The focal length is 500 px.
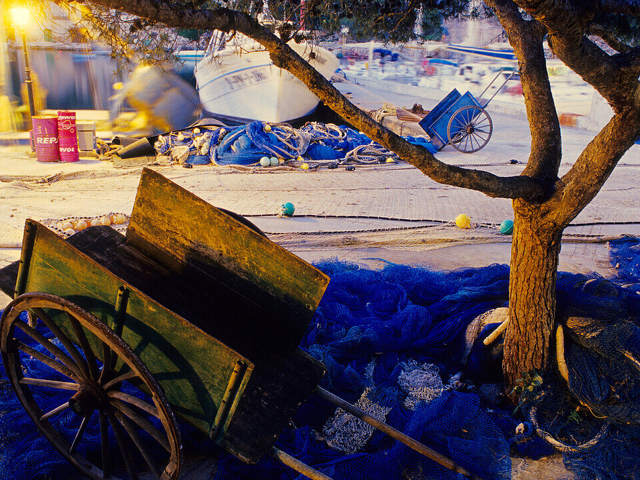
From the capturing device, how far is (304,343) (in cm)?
370

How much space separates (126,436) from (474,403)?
2072 millimetres

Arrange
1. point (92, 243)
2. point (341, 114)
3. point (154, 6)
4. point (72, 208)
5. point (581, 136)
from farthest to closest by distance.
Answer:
point (581, 136) > point (72, 208) > point (92, 243) > point (341, 114) > point (154, 6)

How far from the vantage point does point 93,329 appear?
2.07 metres

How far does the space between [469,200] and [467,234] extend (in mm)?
1686

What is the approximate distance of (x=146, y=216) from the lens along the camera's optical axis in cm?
301

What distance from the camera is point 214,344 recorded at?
2.08 m

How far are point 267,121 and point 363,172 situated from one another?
18.6ft

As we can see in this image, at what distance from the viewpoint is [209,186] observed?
8.52 meters

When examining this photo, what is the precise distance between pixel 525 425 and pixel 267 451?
5.45 feet

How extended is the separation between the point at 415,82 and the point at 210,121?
19.2 m

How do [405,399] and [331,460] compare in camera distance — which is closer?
[331,460]

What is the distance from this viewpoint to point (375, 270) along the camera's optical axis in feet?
16.3

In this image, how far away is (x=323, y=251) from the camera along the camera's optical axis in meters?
5.70

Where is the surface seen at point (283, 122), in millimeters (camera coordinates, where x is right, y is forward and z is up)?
(-1097, 14915, 3520)

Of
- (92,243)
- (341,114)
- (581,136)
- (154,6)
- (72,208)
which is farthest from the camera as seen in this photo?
(581,136)

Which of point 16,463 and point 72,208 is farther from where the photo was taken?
point 72,208

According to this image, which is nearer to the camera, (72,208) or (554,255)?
(554,255)

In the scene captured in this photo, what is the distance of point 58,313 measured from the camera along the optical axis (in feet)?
7.89

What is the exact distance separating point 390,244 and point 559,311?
9.45 feet

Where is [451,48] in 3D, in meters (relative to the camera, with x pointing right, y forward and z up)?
(6.96, 26.62, 10.10)

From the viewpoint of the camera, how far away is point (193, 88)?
1823 centimetres

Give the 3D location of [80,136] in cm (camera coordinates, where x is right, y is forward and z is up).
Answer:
(-548, 1130, 236)
